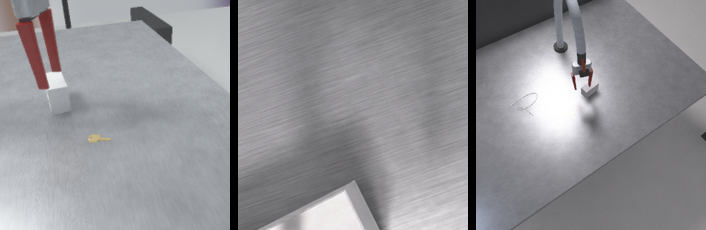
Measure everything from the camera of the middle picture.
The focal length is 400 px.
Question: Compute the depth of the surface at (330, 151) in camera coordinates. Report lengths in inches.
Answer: The camera sees the surface at (330, 151) at a depth of 9.5 in.

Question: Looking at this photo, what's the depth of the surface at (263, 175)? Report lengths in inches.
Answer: The range from the camera to the surface at (263, 175) is 9.6 in.

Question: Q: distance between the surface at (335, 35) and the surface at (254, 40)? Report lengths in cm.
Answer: The actual distance between the surface at (335, 35) and the surface at (254, 40) is close to 5.1 cm.

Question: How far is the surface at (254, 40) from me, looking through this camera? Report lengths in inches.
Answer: The distance between the lens and the surface at (254, 40) is 9.9 in.

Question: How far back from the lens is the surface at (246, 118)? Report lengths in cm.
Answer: Relative to the camera, the surface at (246, 118) sits at a depth of 24.8 cm.

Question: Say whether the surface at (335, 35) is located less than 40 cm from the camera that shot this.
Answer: yes

